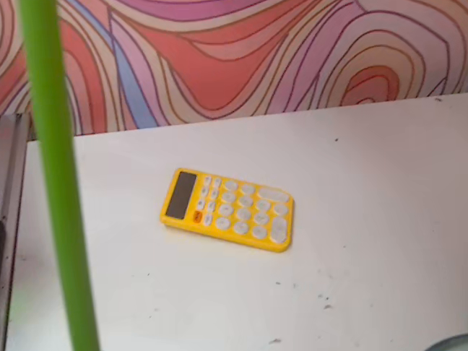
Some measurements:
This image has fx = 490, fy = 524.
What's your best estimate of how long the yellow calculator is?
[A] 0.54 meters
[B] 0.34 meters
[C] 0.22 meters
[D] 0.14 meters
[D] 0.14 meters

What depth does the camera see the yellow calculator at?
[A] 0.30 meters
[B] 0.54 meters
[B] 0.54 meters

